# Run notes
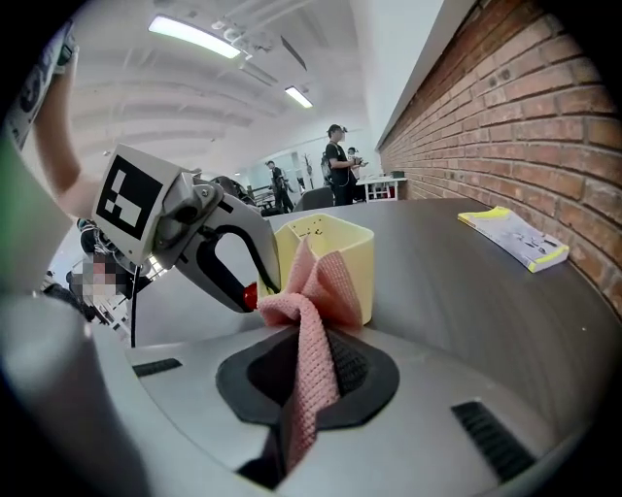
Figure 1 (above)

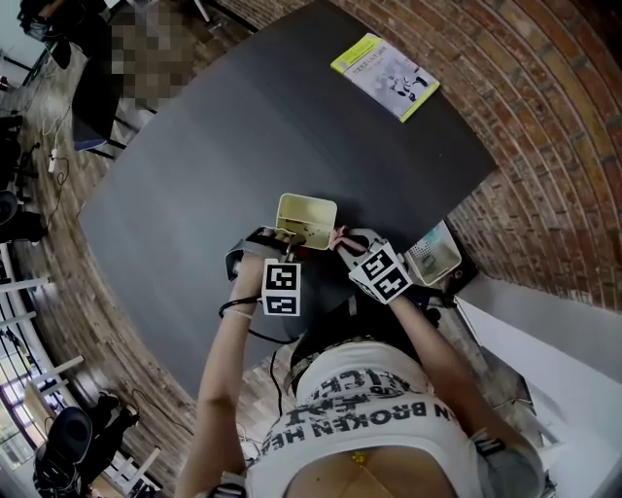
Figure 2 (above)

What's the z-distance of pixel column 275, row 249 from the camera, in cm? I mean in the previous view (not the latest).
14.4 centimetres

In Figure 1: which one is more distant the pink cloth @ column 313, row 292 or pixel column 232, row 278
pixel column 232, row 278

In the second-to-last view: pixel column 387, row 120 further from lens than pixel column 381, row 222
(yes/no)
yes

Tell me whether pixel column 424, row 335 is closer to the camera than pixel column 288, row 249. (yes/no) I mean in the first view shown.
yes

